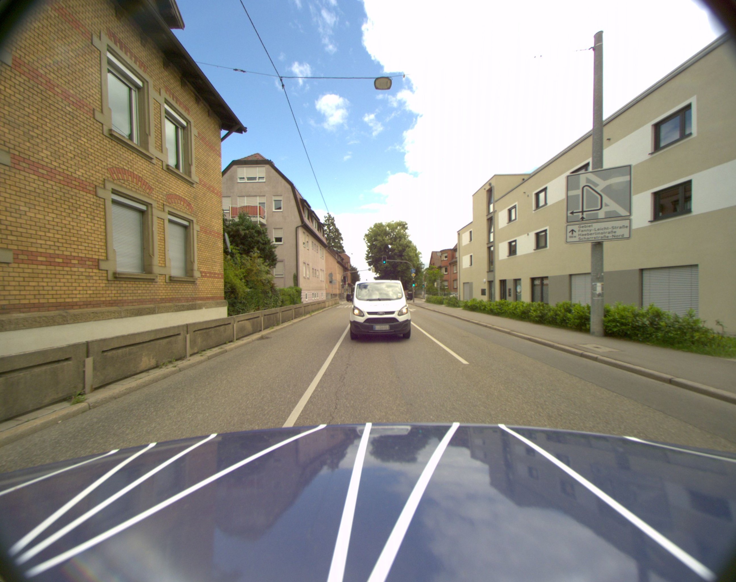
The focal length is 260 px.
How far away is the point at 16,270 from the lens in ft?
14.6

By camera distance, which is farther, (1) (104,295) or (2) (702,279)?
(2) (702,279)

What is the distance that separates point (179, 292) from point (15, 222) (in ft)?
13.1

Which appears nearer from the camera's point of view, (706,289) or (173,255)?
(173,255)

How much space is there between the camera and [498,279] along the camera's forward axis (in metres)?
24.2

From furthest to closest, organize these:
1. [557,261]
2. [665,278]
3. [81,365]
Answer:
[557,261]
[665,278]
[81,365]

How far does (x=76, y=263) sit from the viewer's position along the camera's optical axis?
5.35 metres

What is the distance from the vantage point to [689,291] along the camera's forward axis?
976 centimetres

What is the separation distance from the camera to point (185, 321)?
837 cm

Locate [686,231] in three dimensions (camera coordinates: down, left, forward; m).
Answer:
(-2.36, -11.92, 9.73)

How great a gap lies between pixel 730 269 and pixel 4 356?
18.5 metres

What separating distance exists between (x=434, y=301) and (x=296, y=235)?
54.9 ft

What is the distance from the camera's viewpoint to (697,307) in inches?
375

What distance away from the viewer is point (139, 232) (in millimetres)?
7005

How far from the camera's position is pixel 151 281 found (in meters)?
7.05

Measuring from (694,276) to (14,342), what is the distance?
62.1 feet

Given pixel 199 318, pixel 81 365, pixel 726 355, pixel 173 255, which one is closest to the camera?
pixel 81 365

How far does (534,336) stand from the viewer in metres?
9.10

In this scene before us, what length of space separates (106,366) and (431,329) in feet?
33.3

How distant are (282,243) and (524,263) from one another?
21.5 m

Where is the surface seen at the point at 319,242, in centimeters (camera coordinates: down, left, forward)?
(-616, 594, 3090)

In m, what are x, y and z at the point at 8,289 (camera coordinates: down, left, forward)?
(-0.08, 6.07, 4.34)

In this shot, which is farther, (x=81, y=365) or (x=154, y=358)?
(x=154, y=358)
